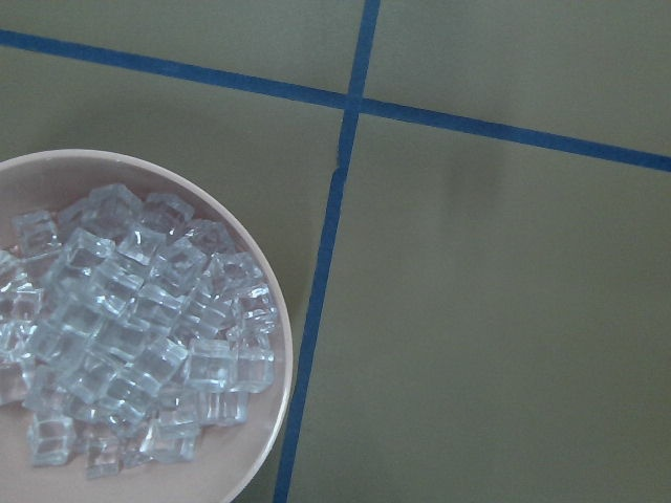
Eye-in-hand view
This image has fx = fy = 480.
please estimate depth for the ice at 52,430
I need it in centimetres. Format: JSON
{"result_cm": 28.2}
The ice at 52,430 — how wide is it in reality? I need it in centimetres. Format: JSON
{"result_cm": 2.6}
